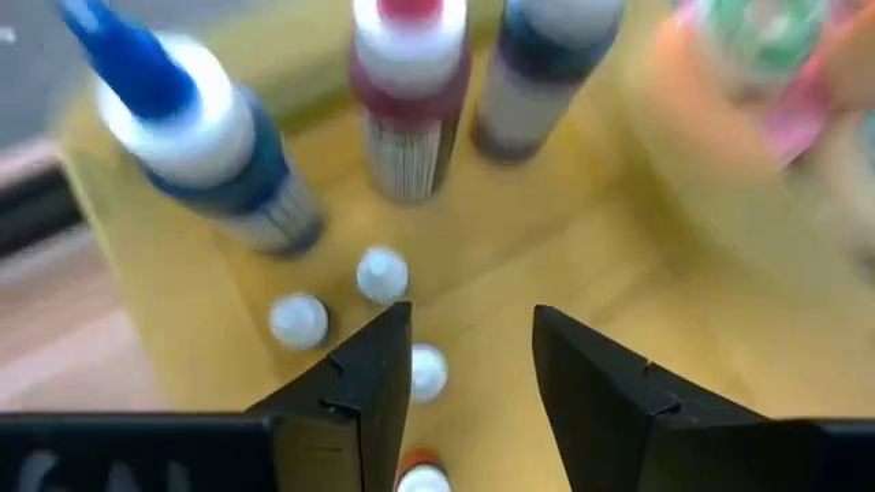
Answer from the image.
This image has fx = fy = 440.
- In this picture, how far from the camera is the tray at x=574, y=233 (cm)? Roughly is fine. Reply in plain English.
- Roughly 19 cm from the viewpoint.
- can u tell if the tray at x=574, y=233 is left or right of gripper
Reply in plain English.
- My answer: right.
